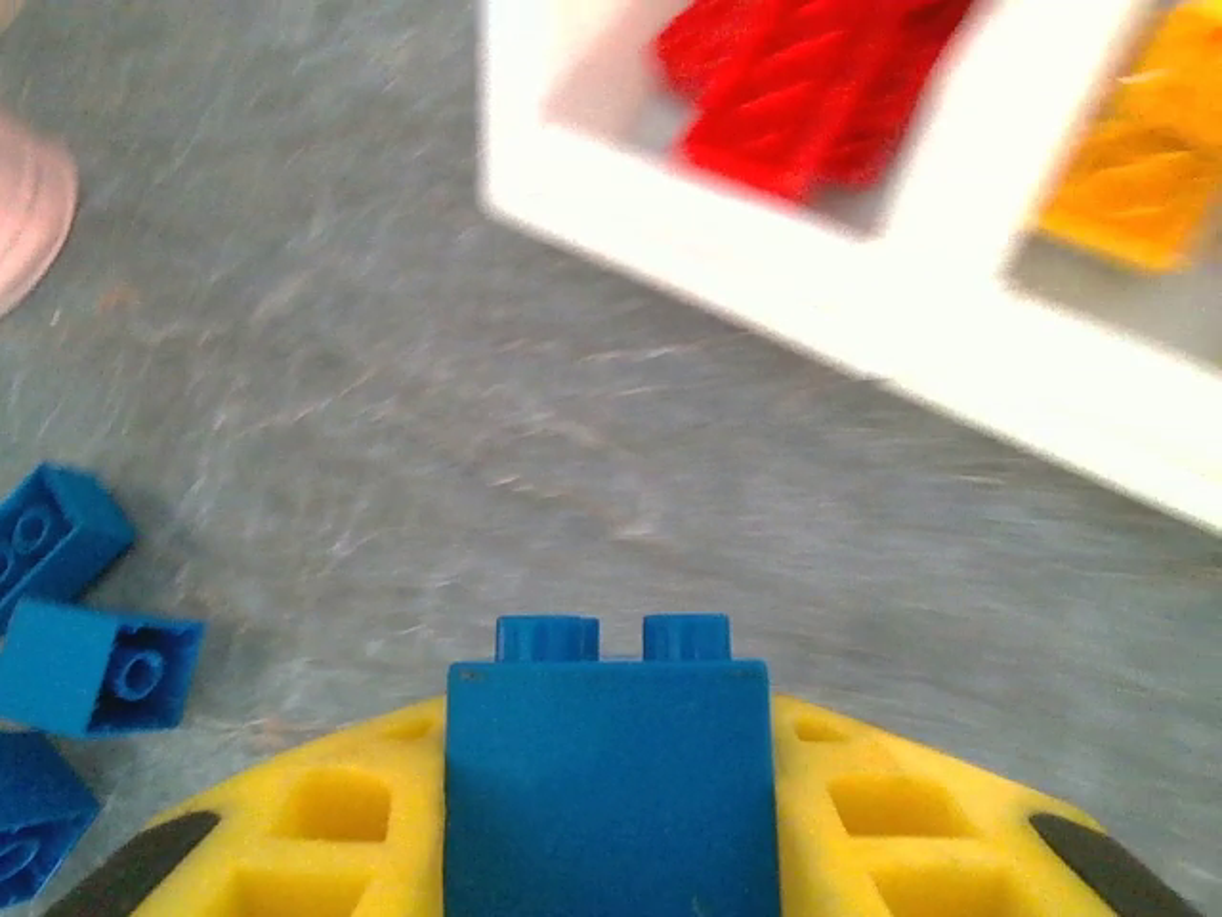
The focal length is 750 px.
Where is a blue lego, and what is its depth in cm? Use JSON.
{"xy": [608, 784], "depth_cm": 6.8}
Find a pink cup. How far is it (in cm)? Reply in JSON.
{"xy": [35, 167], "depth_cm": 29.1}
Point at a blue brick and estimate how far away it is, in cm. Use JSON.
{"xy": [65, 530], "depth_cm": 23.4}
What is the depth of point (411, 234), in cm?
25.5
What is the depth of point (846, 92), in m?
0.18
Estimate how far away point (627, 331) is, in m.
0.22
